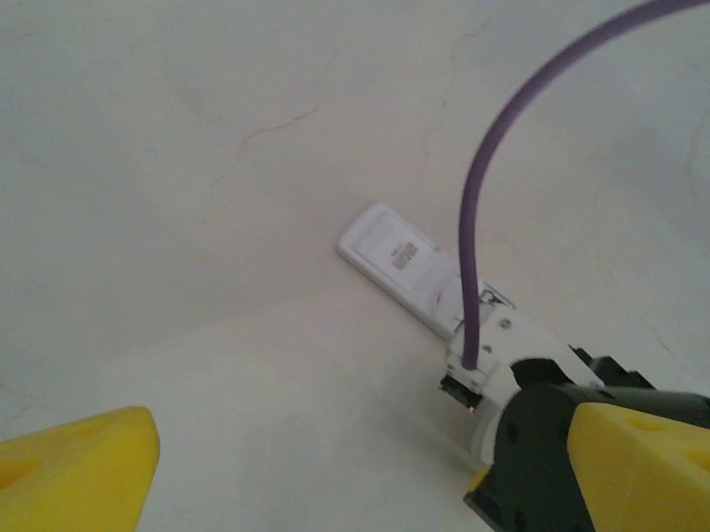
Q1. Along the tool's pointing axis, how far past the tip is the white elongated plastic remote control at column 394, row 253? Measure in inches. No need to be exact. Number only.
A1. 10

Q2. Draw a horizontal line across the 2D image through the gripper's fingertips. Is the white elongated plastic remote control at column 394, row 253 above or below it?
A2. above

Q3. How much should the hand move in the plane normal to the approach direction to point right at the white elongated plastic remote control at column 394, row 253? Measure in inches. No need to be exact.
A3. 1 right and 3 down

